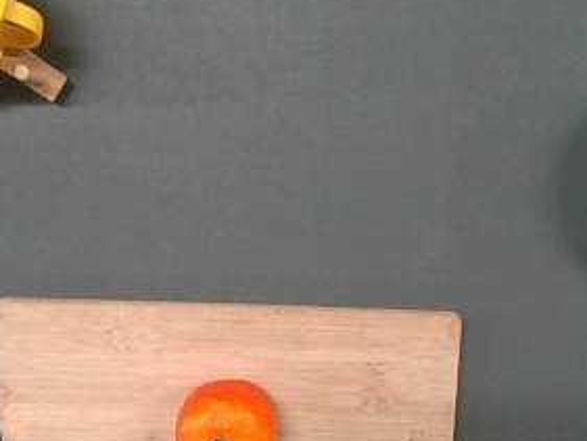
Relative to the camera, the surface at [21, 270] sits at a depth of 57.7 centimetres.
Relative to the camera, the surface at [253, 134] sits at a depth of 57.3 centimetres.
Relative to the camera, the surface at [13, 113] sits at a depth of 57.2 centimetres.
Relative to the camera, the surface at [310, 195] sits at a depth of 57.5 centimetres.
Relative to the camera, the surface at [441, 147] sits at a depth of 57.3 centimetres.
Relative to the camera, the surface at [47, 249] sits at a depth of 57.7 centimetres.
